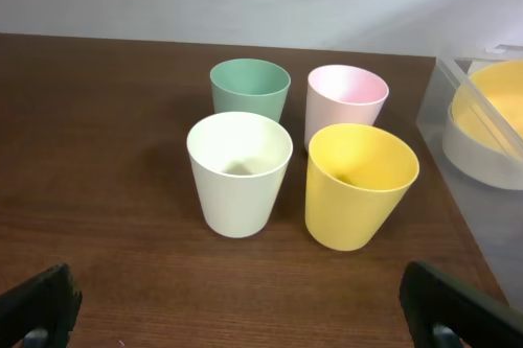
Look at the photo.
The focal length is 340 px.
How far do the fingertips need to slide left or right to match up with the green cup at 249,80 in centimeters? -> 0.7 to the right
Determine if the yellow plastic cup at 363,163 is positioned left of the end effector. Write 1 for yes and 0 for no. -> 0
Does the ray from the fingers go within 5 cm of the pink plastic cup at 347,92? Write 1 for yes and 0 for no. -> 0
how far is the green cup at 249,80 in front of gripper along the direction its pointing
(in centimeters) Number only. -> 29.6
Tell me the along-axis distance from the gripper's tips to the yellow plastic cup at 363,163. (in centimeters) Number only. -> 18.6
